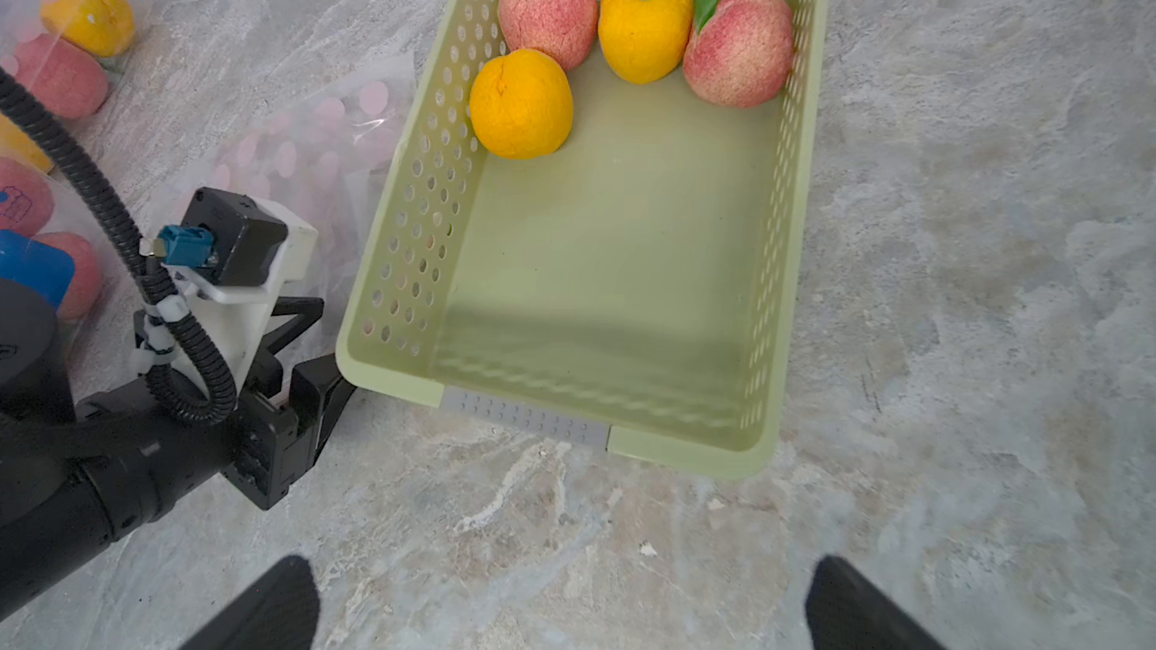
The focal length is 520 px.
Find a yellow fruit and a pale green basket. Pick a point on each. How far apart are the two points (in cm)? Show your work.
Yellow fruit: at (518, 96), depth: about 32.5 cm
Pale green basket: at (576, 293), depth: about 33.9 cm
Gap in the image plane: about 12.0 cm
Depth gap = 33.9 - 32.5 = 1.4 cm
Total distance = sqrt(gap in the image plane^2 + depth gap^2) = sqrt(12.0^2 + 1.4^2) = 12.1 cm
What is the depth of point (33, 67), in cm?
44.8
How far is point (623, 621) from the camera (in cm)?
28.0
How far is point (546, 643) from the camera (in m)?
0.284
